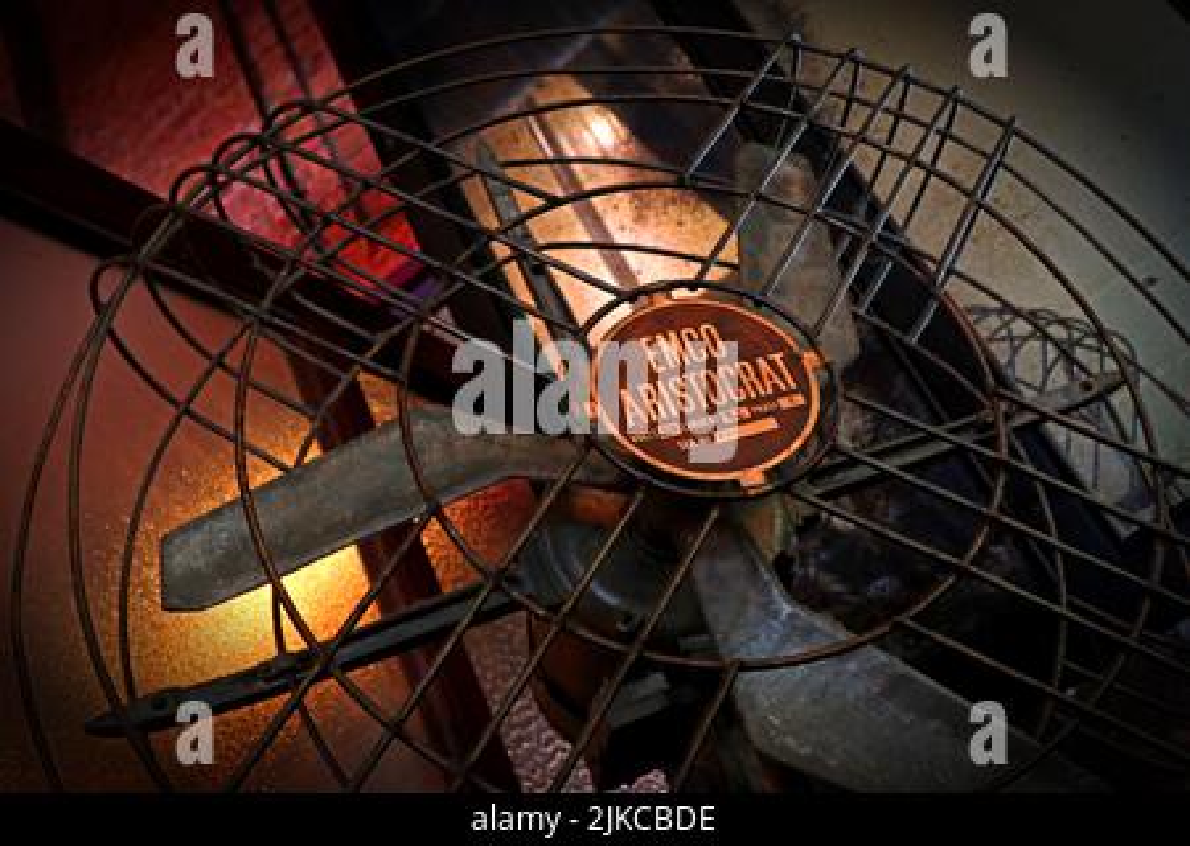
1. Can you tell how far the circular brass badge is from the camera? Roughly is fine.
48cm
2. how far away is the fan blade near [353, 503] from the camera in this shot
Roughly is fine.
48cm
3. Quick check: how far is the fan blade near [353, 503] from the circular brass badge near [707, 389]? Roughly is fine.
14cm
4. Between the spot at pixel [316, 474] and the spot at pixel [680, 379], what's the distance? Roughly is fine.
14cm
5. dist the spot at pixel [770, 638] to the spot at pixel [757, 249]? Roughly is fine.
18cm
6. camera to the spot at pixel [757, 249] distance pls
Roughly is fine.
56cm
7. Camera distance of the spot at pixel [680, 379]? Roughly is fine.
48cm
